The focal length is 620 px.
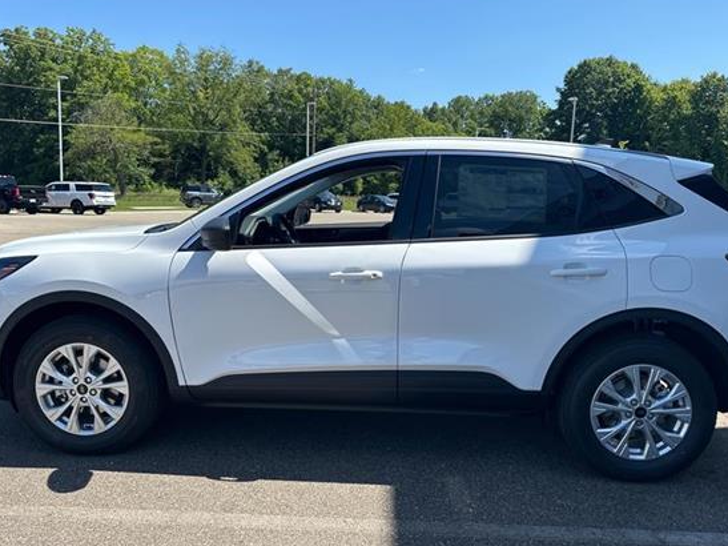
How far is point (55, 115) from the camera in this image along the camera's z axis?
198 ft

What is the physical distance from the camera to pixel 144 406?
3.58 meters

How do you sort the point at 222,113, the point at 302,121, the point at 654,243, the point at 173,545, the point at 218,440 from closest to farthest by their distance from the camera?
the point at 173,545 < the point at 654,243 < the point at 218,440 < the point at 222,113 < the point at 302,121

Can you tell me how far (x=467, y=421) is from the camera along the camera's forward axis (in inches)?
169

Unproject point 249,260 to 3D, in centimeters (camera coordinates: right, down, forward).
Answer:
(-63, -7, 345)

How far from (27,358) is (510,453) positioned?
288 cm

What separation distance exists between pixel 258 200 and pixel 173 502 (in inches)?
64.8

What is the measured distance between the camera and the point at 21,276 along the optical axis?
3.58 meters

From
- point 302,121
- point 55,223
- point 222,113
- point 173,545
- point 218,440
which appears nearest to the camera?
point 173,545

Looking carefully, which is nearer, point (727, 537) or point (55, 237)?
point (727, 537)

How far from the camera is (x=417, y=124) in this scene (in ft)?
242

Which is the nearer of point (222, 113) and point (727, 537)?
point (727, 537)

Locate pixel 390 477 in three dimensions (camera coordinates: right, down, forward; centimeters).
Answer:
(15, 112, 346)

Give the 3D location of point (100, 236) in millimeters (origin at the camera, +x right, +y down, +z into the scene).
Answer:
(-1601, -223, 3810)

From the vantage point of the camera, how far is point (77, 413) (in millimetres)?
3628

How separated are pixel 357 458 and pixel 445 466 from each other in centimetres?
51

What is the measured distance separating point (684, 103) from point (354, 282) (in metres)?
71.7

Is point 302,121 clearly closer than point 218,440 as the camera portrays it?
No

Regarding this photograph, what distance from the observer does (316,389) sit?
3473 millimetres

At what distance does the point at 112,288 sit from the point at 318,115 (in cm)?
7376

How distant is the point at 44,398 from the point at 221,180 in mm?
57844

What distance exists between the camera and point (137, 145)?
2053 inches

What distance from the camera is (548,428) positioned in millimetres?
4199
